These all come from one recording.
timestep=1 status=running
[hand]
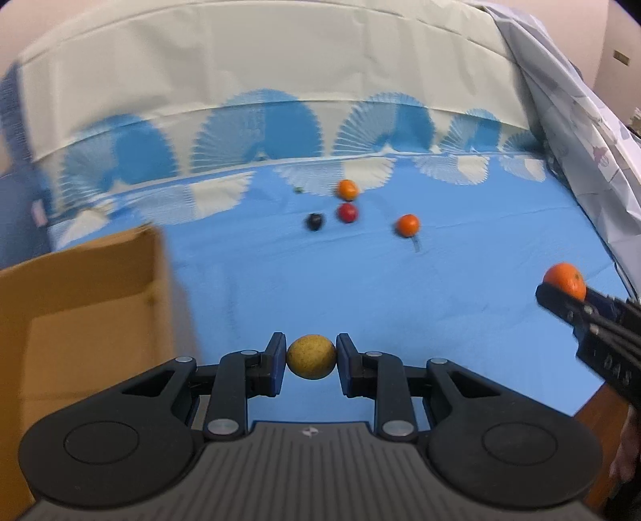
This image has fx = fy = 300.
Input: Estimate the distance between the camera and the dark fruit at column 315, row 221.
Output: around 46.4 cm
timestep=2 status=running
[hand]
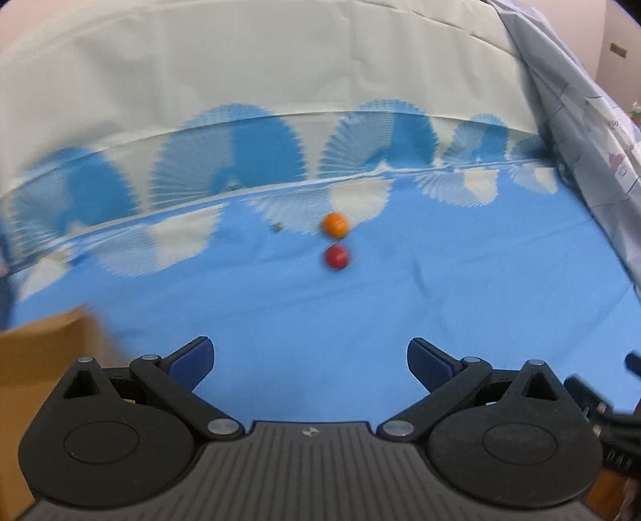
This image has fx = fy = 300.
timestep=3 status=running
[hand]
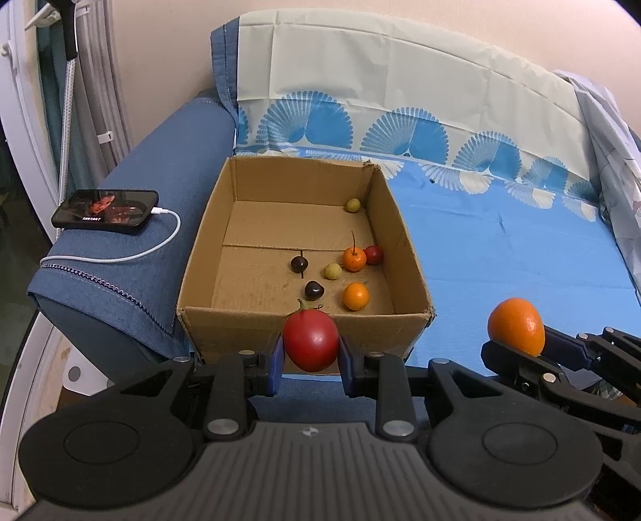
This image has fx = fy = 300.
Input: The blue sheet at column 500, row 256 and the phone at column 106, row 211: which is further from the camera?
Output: the blue sheet
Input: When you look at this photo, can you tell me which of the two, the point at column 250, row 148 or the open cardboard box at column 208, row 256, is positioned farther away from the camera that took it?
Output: the point at column 250, row 148
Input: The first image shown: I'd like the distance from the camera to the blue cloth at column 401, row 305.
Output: around 39.0 cm
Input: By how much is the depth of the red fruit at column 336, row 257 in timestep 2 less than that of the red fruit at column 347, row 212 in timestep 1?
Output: 8.6 cm
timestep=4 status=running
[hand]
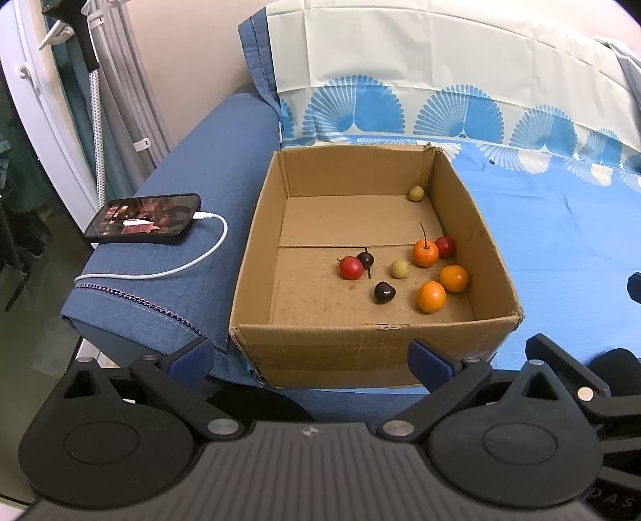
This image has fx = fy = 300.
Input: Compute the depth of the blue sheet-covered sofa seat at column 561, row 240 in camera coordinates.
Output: around 43.5 cm
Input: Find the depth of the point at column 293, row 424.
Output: around 6.1 cm
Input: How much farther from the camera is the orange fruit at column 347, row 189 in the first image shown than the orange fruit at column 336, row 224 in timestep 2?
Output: 8.5 cm
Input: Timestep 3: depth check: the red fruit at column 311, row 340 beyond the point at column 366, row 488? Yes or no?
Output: yes
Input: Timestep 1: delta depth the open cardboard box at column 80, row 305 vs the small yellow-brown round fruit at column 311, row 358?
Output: around 19.1 cm
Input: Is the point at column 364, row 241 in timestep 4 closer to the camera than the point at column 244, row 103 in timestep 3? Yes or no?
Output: yes
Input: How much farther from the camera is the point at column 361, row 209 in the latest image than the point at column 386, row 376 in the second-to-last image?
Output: 41.6 cm
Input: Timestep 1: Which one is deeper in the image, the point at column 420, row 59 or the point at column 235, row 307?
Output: the point at column 420, row 59
